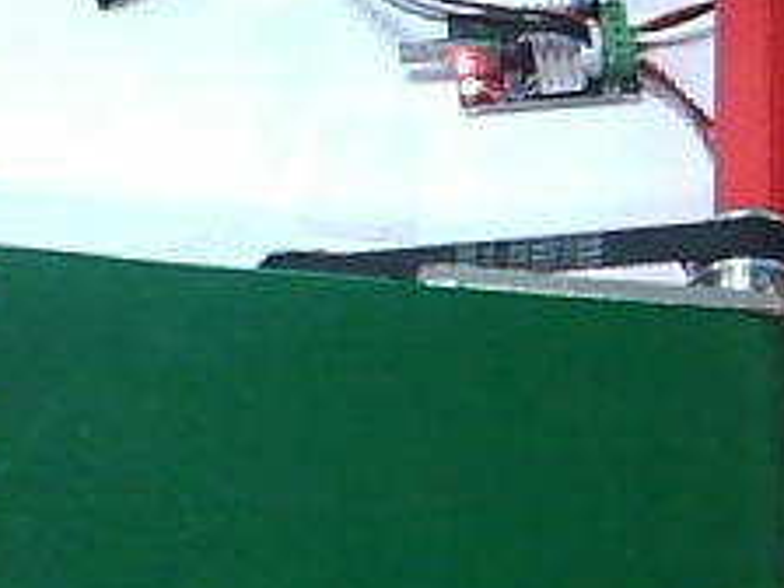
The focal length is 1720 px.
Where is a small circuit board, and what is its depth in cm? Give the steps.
Location: (572, 54)
Endpoints: (404, 62), (635, 43)
Span in the image = sqrt((635 - 404)^2 + (62 - 43)^2) = 232 px
True span: about 6.2 cm
Depth = focal length * true span / span in the image = 1720 * 6.2 / 232 = 46.0 cm
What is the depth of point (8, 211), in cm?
43.9
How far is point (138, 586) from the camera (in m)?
0.31
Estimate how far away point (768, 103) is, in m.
0.42
